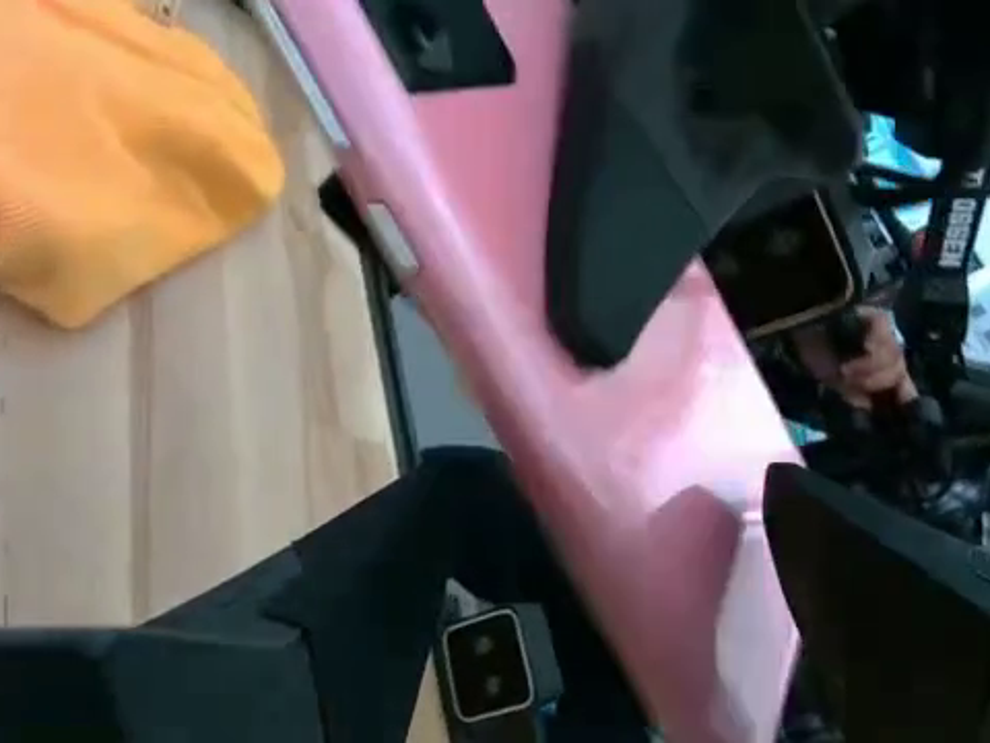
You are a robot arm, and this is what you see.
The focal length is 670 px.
Quick one: depth of the pink case at (590, 380) (centimeters)? -> It's roughly 9.7 cm from the lens.
The pink case at (590, 380) — how much sideways and how much up or down to line up (centimeters)? -> Approximately 0.5 cm left and 2.2 cm up.
